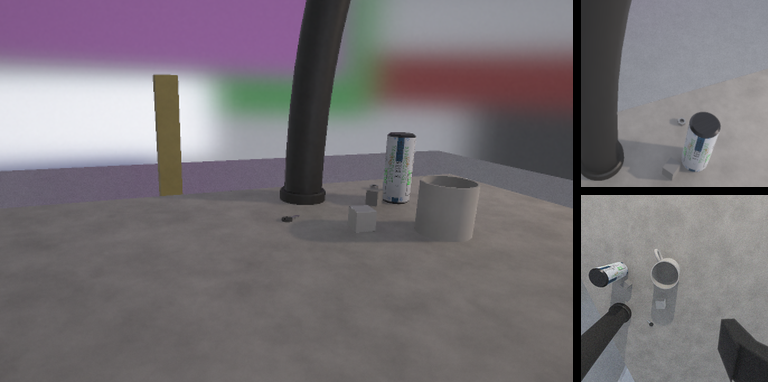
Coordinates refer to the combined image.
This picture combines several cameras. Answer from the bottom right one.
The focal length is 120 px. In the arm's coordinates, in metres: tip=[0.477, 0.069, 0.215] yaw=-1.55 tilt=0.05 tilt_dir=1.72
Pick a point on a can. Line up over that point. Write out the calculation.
Can: at (607, 274)
Going straight down, the gripper lands at: (673, 265)
Offset right in the image ~ -0.173 m
Offset up in the image ~ -0.012 m
Image right, in the arm's axes = (cos(yaw), sin(yaw)) = (cos(-1.55), sin(-1.55)) = (0.021, -1.000)
Image up, in the arm's axes = (-sin(yaw), cos(yaw)) = (1.000, 0.021)
Move = offset right * image right + offset up * image up = -0.173 * (0.021, -1.000) + (-0.012) * (1.000, 0.021) = (-0.016, 0.173) m
Target = tip + move = (0.477, 0.069) + (-0.016, 0.173) = (0.461, 0.242) m
Length of the move = sqrt((-0.016)**2 + 0.173**2) = 0.174 m
Lined up to begin with (within 0.02 m)? 0.174 >= 0.02, so no
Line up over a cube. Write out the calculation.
Cube: at (660, 303)
Going straight down, the gripper lands at: (673, 265)
Offset right in the image ~ -0.057 m
Offset up in the image ~ -0.146 m
Image right, in the arm's axes = (cos(yaw), sin(yaw)) = (cos(-1.55), sin(-1.55)) = (0.021, -1.000)
Image up, in the arm's axes = (-sin(yaw), cos(yaw)) = (1.000, 0.021)
Move = offset right * image right + offset up * image up = -0.057 * (0.021, -1.000) + (-0.146) * (1.000, 0.021) = (-0.147, 0.054) m
Target = tip + move = (0.477, 0.069) + (-0.147, 0.054) = (0.330, 0.123) m
Length of the move = sqrt((-0.147)**2 + 0.054**2) = 0.157 m
Lined up to begin with (within 0.02 m)? 0.157 >= 0.02, so no
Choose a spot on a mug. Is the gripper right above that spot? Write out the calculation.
Mug: at (664, 272)
Going straight down, the gripper lands at: (673, 265)
Offset right in the image ~ -0.039 m
Offset up in the image ~ -0.035 m
Image right, in the arm's axes = (cos(yaw), sin(yaw)) = (cos(-1.55), sin(-1.55)) = (0.021, -1.000)
Image up, in the arm's axes = (-sin(yaw), cos(yaw)) = (1.000, 0.021)
Move = offset right * image right + offset up * image up = -0.039 * (0.021, -1.000) + (-0.035) * (1.000, 0.021) = (-0.036, 0.038) m
Target = tip + move = (0.477, 0.069) + (-0.036, 0.038) = (0.441, 0.107) m
Length of the move = sqrt((-0.036)**2 + 0.038**2) = 0.052 m
Lined up (within 0.02 m)? 0.052 >= 0.02, so no
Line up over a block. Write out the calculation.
Block: at (626, 284)
Going straight down, the gripper lands at: (673, 265)
Offset right in the image ~ -0.178 m
Offset up in the image ~ -0.070 m
Image right, in the arm's axes = (cos(yaw), sin(yaw)) = (cos(-1.55), sin(-1.55)) = (0.021, -1.000)
Image up, in the arm's axes = (-sin(yaw), cos(yaw)) = (1.000, 0.021)
Move = offset right * image right + offset up * image up = -0.178 * (0.021, -1.000) + (-0.070) * (1.000, 0.021) = (-0.074, 0.177) m
Target = tip + move = (0.477, 0.069) + (-0.074, 0.177) = (0.403, 0.246) m
Length of the move = sqrt((-0.074)**2 + 0.177**2) = 0.192 m
Lined up to begin with (within 0.02 m)? 0.192 >= 0.02, so no
